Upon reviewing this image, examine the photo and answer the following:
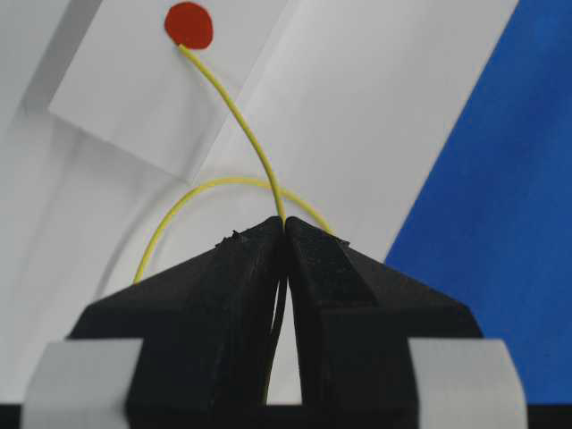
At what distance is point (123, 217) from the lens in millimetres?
215

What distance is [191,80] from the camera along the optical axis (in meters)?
0.196

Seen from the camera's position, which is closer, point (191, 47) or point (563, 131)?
point (191, 47)

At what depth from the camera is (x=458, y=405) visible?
0.205 feet

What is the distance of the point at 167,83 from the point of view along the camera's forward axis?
0.195 m

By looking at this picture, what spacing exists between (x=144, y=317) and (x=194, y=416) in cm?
1.7

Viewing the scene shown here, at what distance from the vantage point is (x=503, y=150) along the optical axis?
252 mm

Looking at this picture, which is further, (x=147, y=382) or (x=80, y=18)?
(x=80, y=18)

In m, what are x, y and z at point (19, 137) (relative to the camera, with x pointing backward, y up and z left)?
(-0.204, 0.026, 0.092)

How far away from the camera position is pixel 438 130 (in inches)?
9.43

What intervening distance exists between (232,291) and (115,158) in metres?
0.141

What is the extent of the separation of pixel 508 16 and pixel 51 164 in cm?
19.4

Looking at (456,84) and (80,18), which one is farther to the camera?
(456,84)

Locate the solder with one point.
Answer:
(242,117)

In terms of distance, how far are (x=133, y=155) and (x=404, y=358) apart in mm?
165

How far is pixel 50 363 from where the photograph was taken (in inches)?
2.63

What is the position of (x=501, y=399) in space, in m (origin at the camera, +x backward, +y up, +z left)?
(-0.063, -0.021, -0.025)

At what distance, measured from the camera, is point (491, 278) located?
258mm
